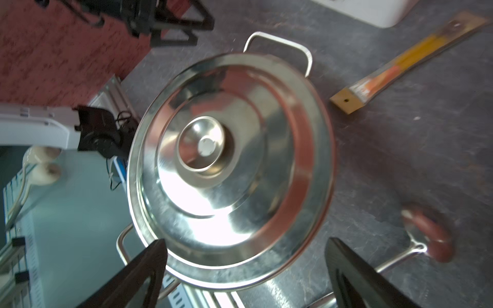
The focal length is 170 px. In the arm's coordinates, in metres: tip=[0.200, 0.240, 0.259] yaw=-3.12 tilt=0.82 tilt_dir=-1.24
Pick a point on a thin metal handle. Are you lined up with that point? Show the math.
Thin metal handle: at (175, 282)
Where the gripper would land, going straight down: (270, 233)
Offset right in the image ≈ -0.108 m
Offset up in the image ≈ -0.052 m
Image right, in the arm's axes = (cos(yaw), sin(yaw)) = (cos(-3.12), sin(-3.12)) = (-1.000, -0.022)
Image up, in the arm's axes = (-sin(yaw), cos(yaw)) = (0.022, -1.000)
Move = offset right · image right + offset up · image up = -0.108 · (-1.000, -0.022) + (-0.052) · (0.022, -1.000) = (0.107, 0.054) m
New position = tip + move = (0.200, 0.240) + (0.107, 0.054) = (0.307, 0.294) m
Length of the move = √(0.107² + 0.054²) = 0.120 m
Lined up (within 0.02 m)? 0.120 ≥ 0.02, so no
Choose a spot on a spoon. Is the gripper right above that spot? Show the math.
Spoon: at (430, 236)
Where the gripper would land, going straight down: (270, 233)
Offset right in the image ≈ 0.195 m
Offset up in the image ≈ -0.010 m
Image right, in the arm's axes = (cos(yaw), sin(yaw)) = (cos(-3.12), sin(-3.12)) = (-1.000, -0.022)
Image up, in the arm's axes = (-sin(yaw), cos(yaw)) = (0.022, -1.000)
Move = offset right · image right + offset up · image up = 0.195 · (-1.000, -0.022) + (-0.010) · (0.022, -1.000) = (-0.195, 0.006) m
New position = tip + move = (0.200, 0.240) + (-0.195, 0.006) = (0.005, 0.246) m
Length of the move = √((-0.195)² + 0.006²) = 0.195 m
Lined up (within 0.02 m)? 0.195 ≥ 0.02, so no
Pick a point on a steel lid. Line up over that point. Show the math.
Steel lid: at (231, 161)
Where the gripper would land, going straight down: (270, 233)
Offset right in the image ≈ -0.035 m
Offset up in the image ≈ 0.066 m
Image right, in the arm's axes = (cos(yaw), sin(yaw)) = (cos(-3.12), sin(-3.12)) = (-1.000, -0.022)
Image up, in the arm's axes = (-sin(yaw), cos(yaw)) = (0.022, -1.000)
Move = offset right · image right + offset up · image up = -0.035 · (-1.000, -0.022) + 0.066 · (0.022, -1.000) = (0.036, -0.065) m
New position = tip + move = (0.200, 0.240) + (0.036, -0.065) = (0.236, 0.175) m
Length of the move = √(0.036² + (-0.065)²) = 0.074 m
Lined up before the move (within 0.02 m)? 0.074 ≥ 0.02, so no
